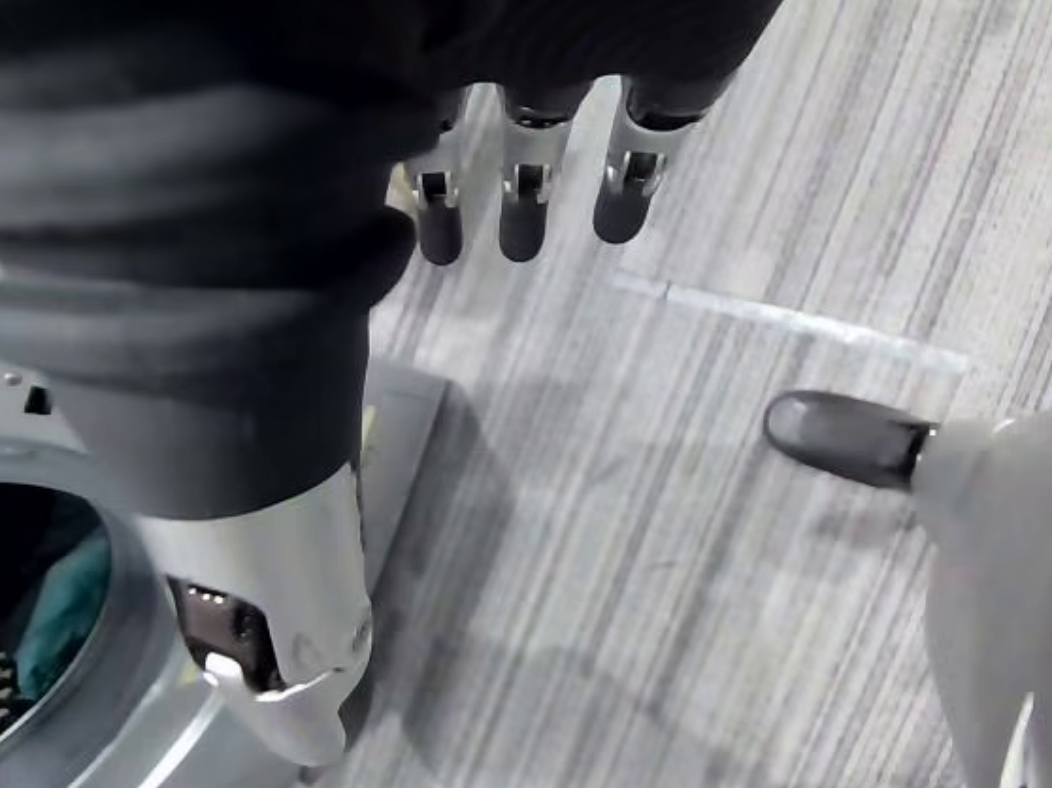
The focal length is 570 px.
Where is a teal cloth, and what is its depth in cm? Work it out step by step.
Location: (68, 604)
Edges: (36, 603), (93, 625)
Span in the image = √((93 - 36)² + (625 - 603)²) = 61 px
True span ≈ 5.0 cm
Depth = focal length × true span / span in the image = 570 × 5.0 / 61 = 46.7 cm
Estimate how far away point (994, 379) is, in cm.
44.8
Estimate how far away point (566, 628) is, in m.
0.561
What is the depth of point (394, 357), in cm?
70.1
